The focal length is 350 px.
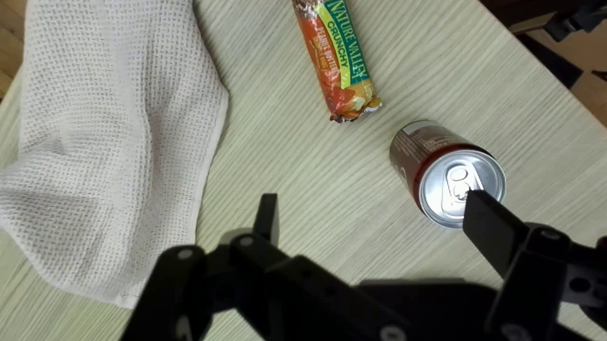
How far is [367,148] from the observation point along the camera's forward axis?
32.1cm

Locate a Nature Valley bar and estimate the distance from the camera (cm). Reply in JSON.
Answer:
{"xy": [339, 57], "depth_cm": 27.3}

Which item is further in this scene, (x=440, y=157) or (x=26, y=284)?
(x=26, y=284)

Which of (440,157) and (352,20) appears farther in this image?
(352,20)

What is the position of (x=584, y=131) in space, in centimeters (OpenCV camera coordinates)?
(24.5, -3.1, 30.6)

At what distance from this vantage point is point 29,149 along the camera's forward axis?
0.33m

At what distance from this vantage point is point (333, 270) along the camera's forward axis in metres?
0.36

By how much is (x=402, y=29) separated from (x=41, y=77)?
311 millimetres

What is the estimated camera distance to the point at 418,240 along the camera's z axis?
34.5 centimetres

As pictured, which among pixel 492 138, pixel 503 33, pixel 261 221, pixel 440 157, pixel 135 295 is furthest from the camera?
pixel 135 295

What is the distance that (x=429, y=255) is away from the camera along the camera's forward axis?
349 mm

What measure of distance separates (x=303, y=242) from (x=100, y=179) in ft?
0.64

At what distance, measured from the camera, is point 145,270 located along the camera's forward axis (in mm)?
362

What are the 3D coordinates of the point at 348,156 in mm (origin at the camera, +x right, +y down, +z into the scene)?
(39, -10, 324)

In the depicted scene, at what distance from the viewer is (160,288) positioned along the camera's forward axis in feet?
0.30

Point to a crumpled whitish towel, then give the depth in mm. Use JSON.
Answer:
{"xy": [109, 142], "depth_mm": 302}

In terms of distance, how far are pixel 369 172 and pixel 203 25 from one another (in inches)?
7.77

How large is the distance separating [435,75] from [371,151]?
86 mm

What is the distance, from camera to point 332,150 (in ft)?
1.06

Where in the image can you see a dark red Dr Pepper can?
(462,187)
